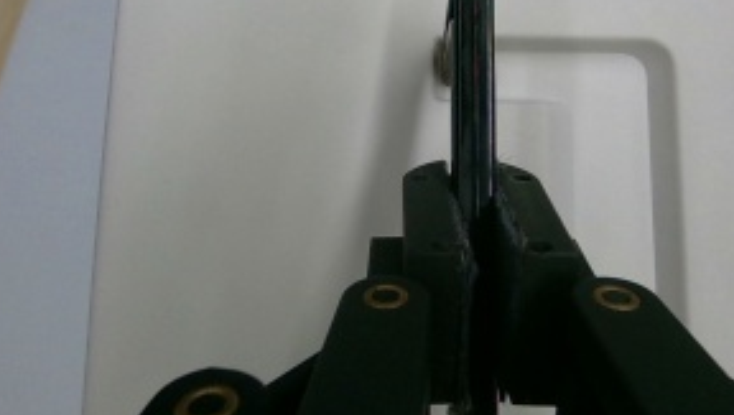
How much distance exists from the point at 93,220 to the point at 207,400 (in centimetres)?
33.3

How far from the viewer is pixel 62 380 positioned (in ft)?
1.107

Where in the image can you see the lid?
(261,120)

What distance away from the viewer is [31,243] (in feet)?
1.170

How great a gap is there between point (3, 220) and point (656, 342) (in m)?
0.395

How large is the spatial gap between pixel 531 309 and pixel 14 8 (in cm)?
46.8

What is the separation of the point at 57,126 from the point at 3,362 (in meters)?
0.147

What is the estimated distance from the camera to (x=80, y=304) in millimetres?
345

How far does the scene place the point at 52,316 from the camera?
0.345 metres

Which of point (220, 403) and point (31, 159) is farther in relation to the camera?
point (31, 159)

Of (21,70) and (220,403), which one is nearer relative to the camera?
(220,403)

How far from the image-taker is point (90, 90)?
381 mm

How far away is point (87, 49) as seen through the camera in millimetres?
388

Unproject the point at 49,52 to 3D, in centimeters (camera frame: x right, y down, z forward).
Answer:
(-21.5, -10.7, 39.0)

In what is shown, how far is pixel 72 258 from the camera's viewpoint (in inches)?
13.84

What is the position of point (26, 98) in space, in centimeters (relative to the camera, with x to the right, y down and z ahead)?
(-22.5, -7.4, 38.5)

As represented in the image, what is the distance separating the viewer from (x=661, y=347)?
0.061 meters
